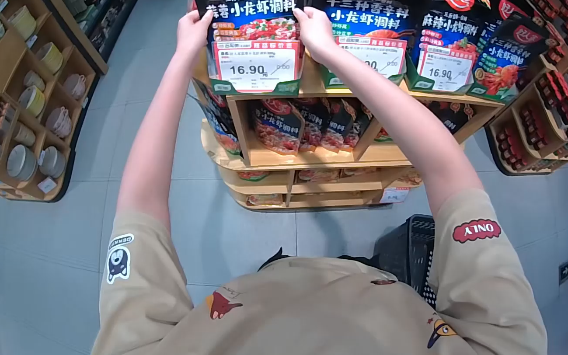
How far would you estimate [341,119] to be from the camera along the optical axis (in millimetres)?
699

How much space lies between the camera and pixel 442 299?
0.207 metres

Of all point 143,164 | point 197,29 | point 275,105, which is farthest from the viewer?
point 275,105

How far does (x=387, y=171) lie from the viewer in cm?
116.4

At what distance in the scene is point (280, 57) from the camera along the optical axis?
1.407ft

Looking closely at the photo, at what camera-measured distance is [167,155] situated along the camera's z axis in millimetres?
333

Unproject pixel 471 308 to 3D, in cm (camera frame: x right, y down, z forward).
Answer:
(16.5, 11.4, 17.1)

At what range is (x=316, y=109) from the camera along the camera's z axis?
2.281ft

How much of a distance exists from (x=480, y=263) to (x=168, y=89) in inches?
16.16

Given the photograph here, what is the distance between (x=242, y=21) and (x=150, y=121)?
0.773 ft

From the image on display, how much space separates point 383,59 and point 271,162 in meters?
0.496

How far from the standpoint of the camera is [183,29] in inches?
14.21

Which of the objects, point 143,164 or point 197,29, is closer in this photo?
point 143,164

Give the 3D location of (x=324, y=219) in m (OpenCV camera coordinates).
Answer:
(0.226, 0.234, 1.477)

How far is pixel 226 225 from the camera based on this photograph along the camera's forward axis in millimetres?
1445

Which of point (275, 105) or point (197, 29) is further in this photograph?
point (275, 105)

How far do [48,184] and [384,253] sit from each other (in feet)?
7.694

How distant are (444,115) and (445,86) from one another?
286 mm

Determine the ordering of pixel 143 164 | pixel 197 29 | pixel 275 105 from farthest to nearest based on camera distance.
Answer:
pixel 275 105
pixel 197 29
pixel 143 164

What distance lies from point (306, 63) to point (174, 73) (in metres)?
0.278

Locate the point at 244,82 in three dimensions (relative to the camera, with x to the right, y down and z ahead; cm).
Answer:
(-7.1, -17.5, 47.0)

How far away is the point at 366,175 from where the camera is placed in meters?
1.169
